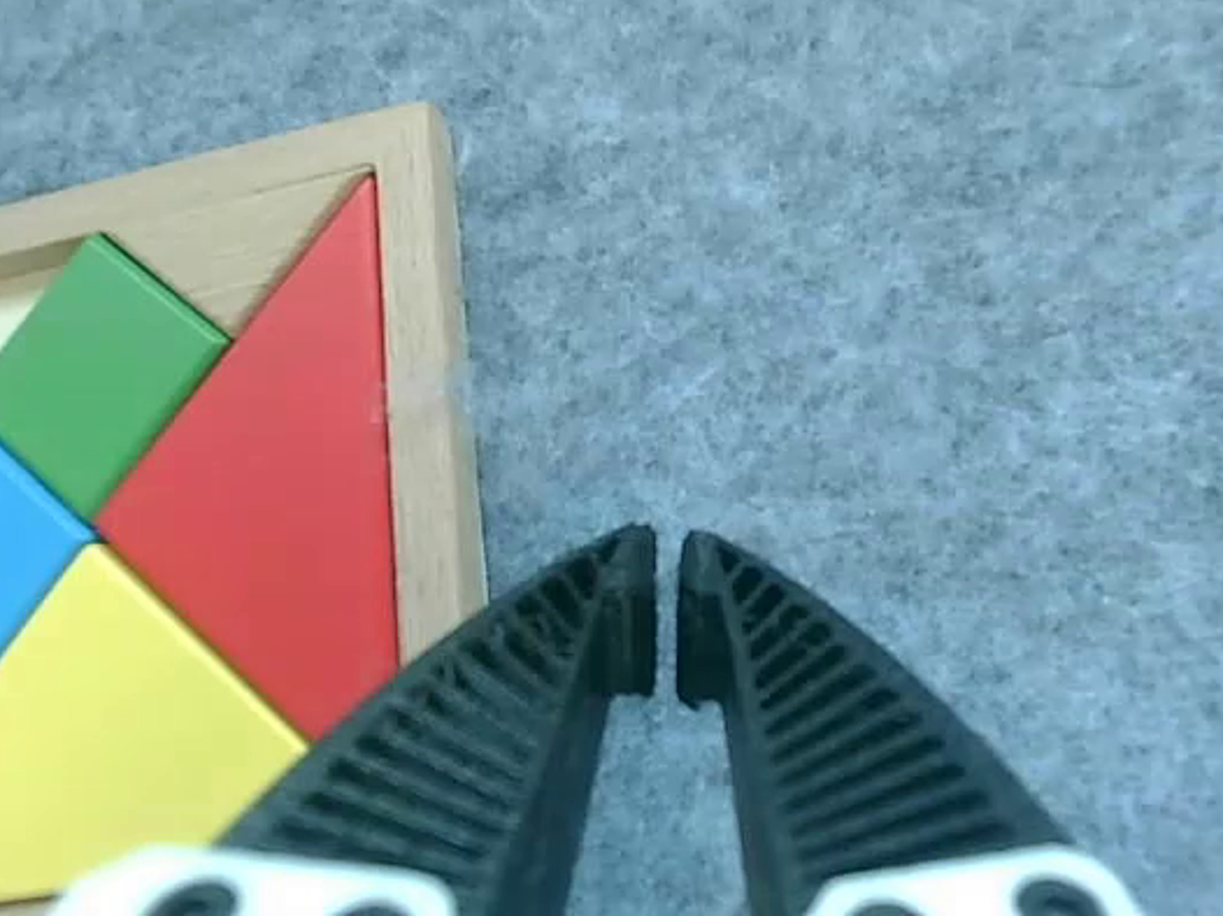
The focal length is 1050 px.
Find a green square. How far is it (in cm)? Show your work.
Location: (108, 352)
Opposite edges: (24, 462), (161, 286)
Size in pixels = sqrt((161 - 24)^2 + (462 - 286)^2) = 223 px
Physical size: about 3.5 cm
Distance = focal length * physical size / size in pixels = 1050 * 3.5 / 223 = 16.5 cm
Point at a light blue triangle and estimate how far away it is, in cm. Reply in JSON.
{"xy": [22, 538], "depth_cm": 16.4}
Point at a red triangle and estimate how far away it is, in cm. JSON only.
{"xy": [254, 514], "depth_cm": 15.8}
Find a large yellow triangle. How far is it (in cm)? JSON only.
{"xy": [108, 740], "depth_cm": 15.3}
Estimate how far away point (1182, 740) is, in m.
0.133
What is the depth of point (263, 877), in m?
0.075
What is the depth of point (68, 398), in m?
0.168
